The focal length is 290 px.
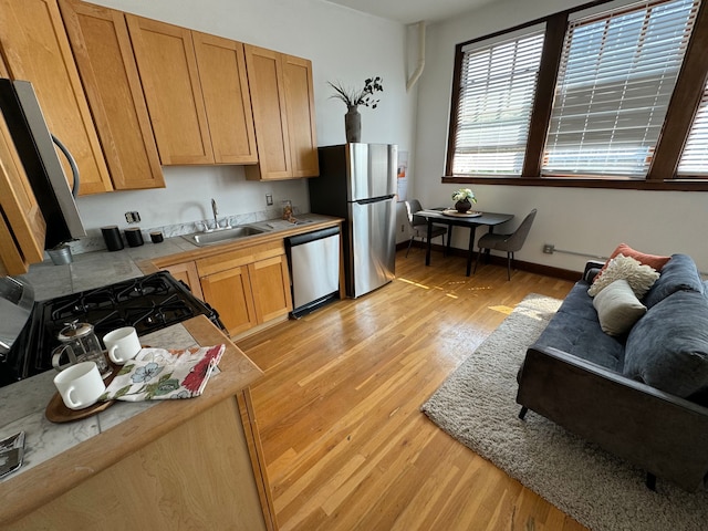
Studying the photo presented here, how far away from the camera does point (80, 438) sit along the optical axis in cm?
64

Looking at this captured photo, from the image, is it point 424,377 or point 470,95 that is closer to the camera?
point 424,377

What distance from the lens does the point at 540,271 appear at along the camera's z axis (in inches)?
143

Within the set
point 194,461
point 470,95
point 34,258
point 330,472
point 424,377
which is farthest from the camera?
point 470,95

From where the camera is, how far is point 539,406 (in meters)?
1.48

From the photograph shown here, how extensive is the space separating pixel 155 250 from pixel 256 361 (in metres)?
1.10

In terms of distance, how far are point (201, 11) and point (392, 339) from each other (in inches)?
118

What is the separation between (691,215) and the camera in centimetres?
263

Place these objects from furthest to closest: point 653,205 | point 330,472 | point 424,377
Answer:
point 653,205, point 424,377, point 330,472

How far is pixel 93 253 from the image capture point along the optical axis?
209 cm

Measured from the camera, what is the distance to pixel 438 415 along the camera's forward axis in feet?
5.60

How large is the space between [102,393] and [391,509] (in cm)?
123

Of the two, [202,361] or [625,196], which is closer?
[202,361]

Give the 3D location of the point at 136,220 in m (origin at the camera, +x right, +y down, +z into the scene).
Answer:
(-1.70, -0.35, 2.28)

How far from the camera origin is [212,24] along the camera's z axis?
90.9 inches

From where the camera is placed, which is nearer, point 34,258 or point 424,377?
point 34,258

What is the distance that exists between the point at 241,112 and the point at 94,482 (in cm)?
239

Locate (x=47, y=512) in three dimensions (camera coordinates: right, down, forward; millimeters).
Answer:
(-630, 508, 597)

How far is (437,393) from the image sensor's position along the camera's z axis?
187 centimetres

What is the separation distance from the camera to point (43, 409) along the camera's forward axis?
2.39 feet

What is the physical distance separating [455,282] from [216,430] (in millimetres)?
3147

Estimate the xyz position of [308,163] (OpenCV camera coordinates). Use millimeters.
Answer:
(-443, -987, 2803)

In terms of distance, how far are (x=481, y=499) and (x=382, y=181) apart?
2.59 m
